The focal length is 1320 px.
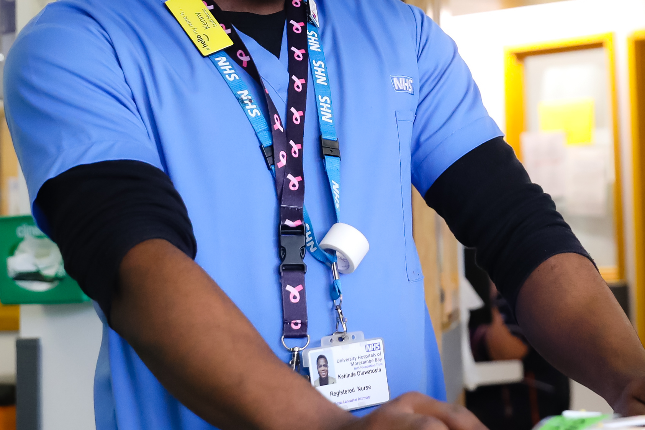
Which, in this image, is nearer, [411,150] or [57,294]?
[411,150]

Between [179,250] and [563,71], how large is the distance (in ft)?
22.7

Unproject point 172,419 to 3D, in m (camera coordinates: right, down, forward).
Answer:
(-0.13, 0.18, 1.20)

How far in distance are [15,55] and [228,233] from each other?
0.80 ft

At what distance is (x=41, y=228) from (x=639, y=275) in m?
6.42

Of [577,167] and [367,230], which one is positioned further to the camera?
[577,167]

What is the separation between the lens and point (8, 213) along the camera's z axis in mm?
4413

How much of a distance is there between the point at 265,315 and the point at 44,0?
2.04 metres

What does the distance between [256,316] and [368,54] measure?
0.31 m

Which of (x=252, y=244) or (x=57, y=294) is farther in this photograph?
(x=57, y=294)

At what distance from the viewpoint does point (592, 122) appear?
7.54 m

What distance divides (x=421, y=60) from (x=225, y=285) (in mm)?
361

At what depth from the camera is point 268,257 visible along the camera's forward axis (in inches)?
47.3

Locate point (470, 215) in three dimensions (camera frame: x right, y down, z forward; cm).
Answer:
(15, 0, 134)

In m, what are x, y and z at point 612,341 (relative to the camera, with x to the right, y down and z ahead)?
(0.25, 0.11, 1.15)

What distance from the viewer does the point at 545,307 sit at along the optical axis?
1.23 m

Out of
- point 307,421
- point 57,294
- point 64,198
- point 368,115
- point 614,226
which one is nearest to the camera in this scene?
point 307,421

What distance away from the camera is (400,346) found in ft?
4.19

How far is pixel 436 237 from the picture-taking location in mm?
3149

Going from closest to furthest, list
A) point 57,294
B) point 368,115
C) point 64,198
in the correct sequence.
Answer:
point 64,198 → point 368,115 → point 57,294

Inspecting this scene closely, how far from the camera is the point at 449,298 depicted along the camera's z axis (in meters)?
3.30

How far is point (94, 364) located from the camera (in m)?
2.94

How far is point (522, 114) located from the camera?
7.93m
